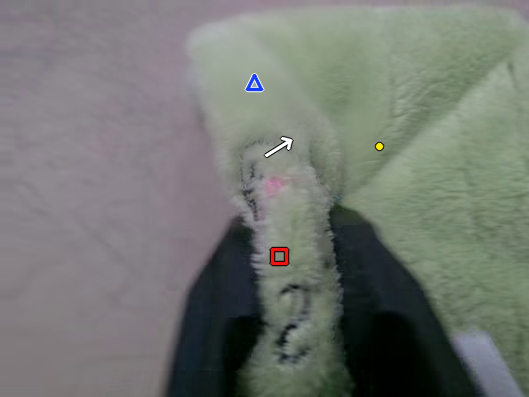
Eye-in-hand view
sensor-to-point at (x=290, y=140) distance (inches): 3.1
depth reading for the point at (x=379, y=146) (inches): 3.7
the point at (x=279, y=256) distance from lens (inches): 2.4
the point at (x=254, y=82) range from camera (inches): 3.3
